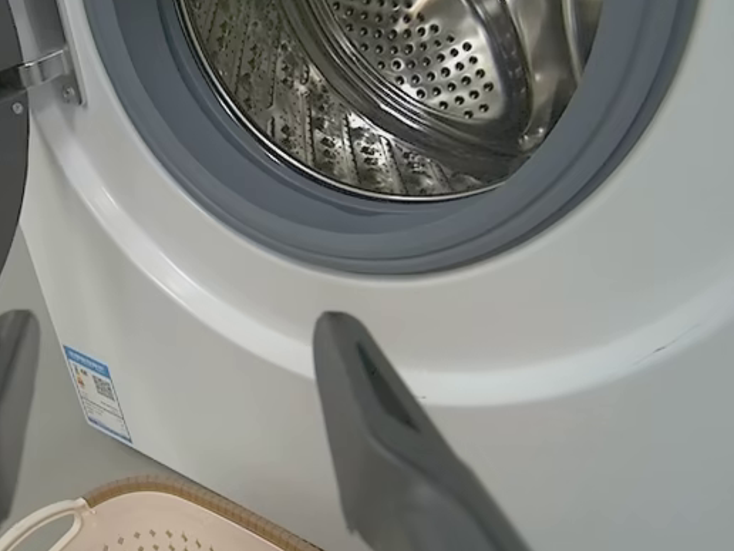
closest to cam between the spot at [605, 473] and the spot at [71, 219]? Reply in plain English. The spot at [605, 473] is closer to the camera.
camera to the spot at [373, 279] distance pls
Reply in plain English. About 44 centimetres from the camera.
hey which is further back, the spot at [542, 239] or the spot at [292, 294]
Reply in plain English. The more distant is the spot at [292, 294].
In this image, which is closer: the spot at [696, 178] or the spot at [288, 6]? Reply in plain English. That would be the spot at [696, 178].
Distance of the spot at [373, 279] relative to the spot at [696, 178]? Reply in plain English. About 17 centimetres, straight-line.
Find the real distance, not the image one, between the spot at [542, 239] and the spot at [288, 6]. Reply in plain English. It comes to 43 centimetres.
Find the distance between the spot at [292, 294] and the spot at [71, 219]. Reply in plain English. Roughly 19 centimetres.
